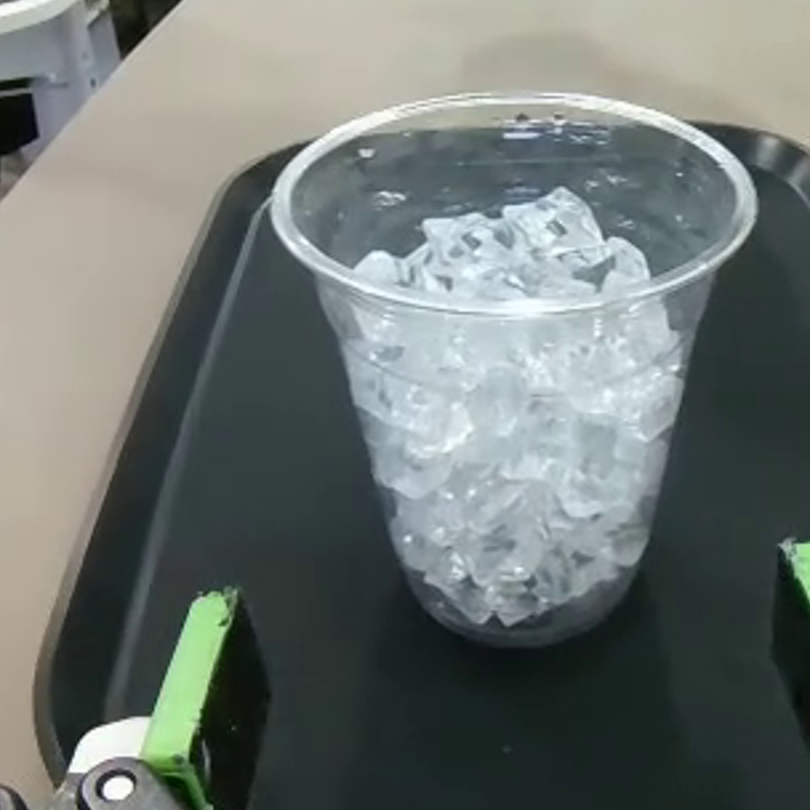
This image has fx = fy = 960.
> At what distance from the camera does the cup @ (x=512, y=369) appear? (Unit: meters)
0.166m
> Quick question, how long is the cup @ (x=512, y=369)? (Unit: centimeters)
11.1cm
